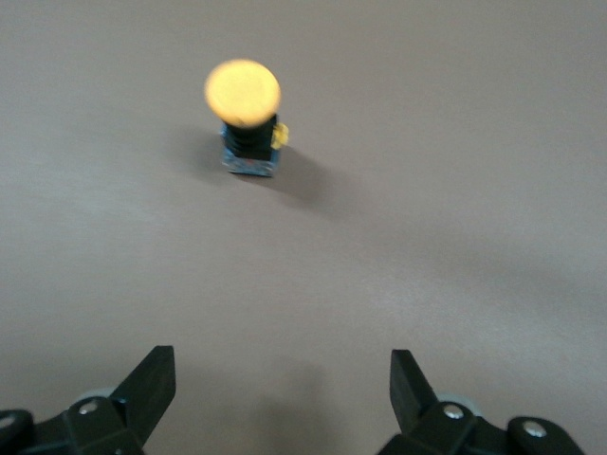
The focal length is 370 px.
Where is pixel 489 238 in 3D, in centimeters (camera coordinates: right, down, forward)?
(12.5, 0.5, 25.0)

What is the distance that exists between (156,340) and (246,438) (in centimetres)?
7.8

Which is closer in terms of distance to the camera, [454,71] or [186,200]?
[186,200]

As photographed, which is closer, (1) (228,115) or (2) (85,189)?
(1) (228,115)

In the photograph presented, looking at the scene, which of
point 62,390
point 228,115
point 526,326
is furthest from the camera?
point 526,326

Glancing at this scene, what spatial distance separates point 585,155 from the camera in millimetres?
272

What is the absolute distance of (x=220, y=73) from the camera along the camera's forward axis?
191 millimetres

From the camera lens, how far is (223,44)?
0.938 feet

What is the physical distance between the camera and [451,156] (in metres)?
0.267

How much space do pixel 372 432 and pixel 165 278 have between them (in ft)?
0.512

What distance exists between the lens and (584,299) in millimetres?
241

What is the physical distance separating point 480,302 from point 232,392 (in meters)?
0.165

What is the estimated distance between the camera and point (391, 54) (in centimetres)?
29.0

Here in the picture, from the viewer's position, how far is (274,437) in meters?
0.209

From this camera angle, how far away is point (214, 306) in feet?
0.750

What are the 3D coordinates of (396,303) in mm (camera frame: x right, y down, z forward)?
(58, 46, 234)

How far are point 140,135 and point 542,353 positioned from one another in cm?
30.6

